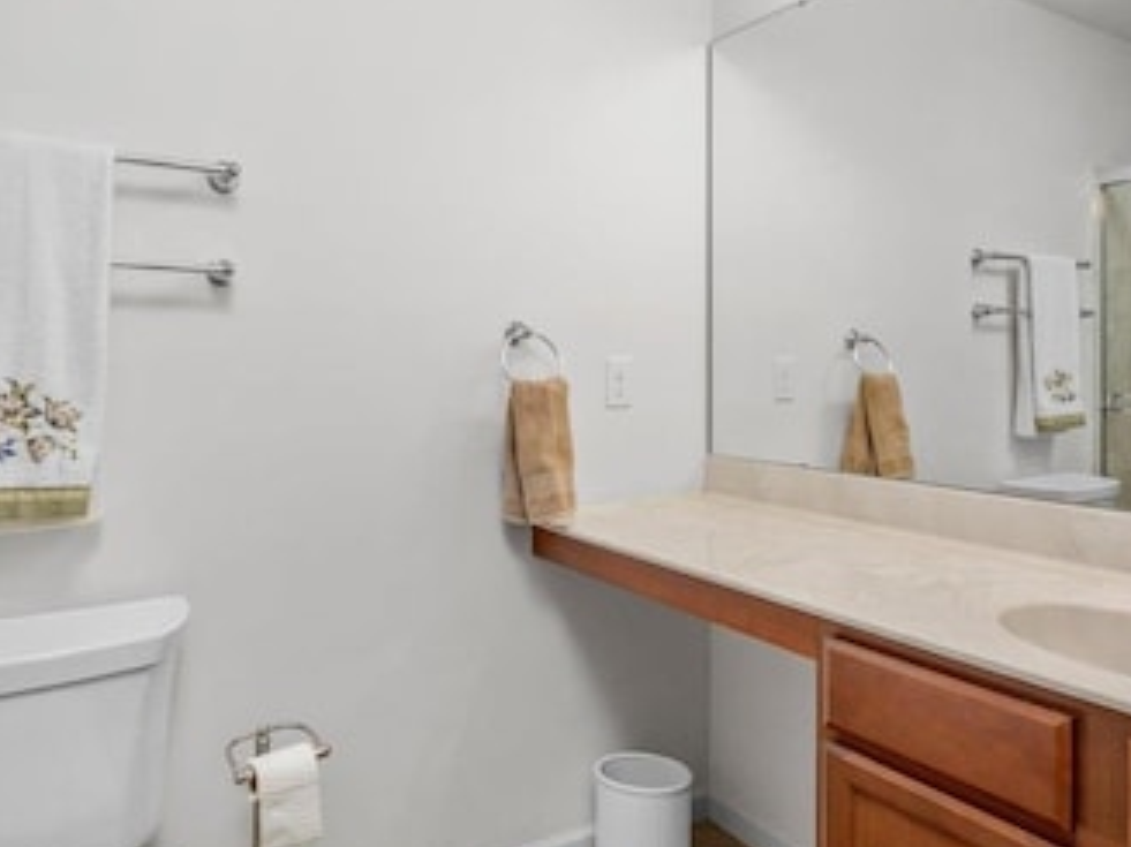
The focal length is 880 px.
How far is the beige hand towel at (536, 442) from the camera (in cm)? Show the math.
Edges: (530, 378), (540, 525)
Actual size ≈ 31.5 cm
Size in the image = √((540 − 530)² + (525 − 378)²) = 147 px
Depth = focal length × actual size ÷ size in the image = 880 × 31.5 ÷ 147 = 188.6 cm
